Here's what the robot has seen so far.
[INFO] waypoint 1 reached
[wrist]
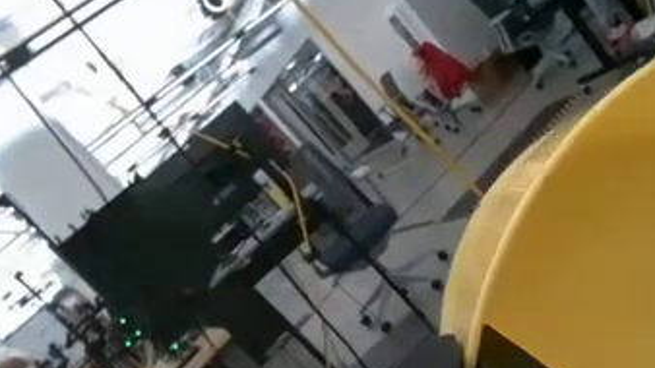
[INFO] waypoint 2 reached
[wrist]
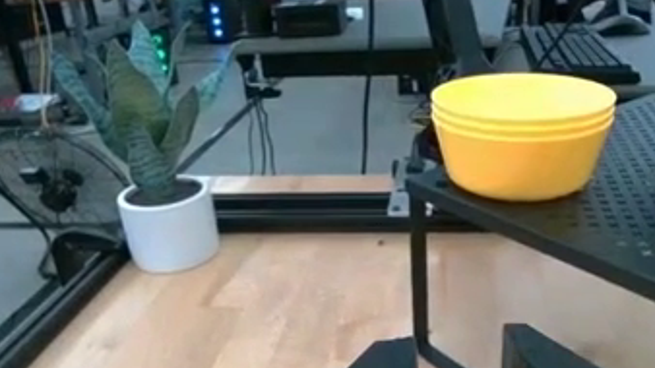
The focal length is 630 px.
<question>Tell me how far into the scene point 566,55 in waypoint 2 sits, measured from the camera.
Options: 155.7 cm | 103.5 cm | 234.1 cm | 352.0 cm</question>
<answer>103.5 cm</answer>
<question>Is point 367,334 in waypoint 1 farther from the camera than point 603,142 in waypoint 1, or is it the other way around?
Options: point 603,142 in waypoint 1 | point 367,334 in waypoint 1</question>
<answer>point 367,334 in waypoint 1</answer>
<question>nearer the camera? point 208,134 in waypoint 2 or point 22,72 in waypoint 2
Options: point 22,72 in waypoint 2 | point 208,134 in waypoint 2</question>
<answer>point 208,134 in waypoint 2</answer>
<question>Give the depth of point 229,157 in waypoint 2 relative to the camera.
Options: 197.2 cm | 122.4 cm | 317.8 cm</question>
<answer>317.8 cm</answer>
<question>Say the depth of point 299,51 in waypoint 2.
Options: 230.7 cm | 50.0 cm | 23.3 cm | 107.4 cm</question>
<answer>107.4 cm</answer>
